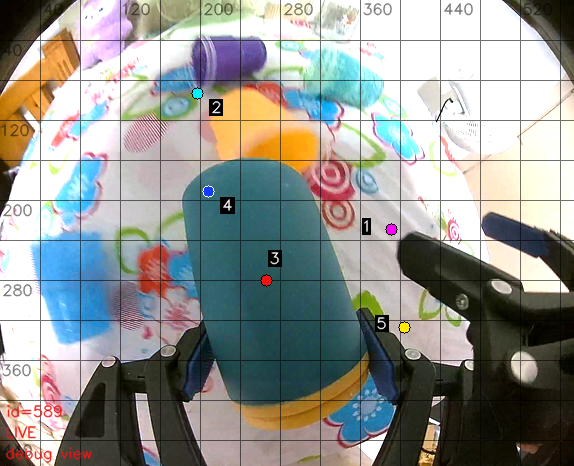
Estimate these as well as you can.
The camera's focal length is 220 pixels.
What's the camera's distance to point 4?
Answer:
Its depth is about 79 millimeters.
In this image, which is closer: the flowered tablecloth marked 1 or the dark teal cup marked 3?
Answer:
The dark teal cup is the nearer one.
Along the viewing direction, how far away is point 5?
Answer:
Around 172 millimeters.
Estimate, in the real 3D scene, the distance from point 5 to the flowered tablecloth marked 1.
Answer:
They're about 92 millimeters apart.
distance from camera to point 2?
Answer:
Maybe 191 millimeters.
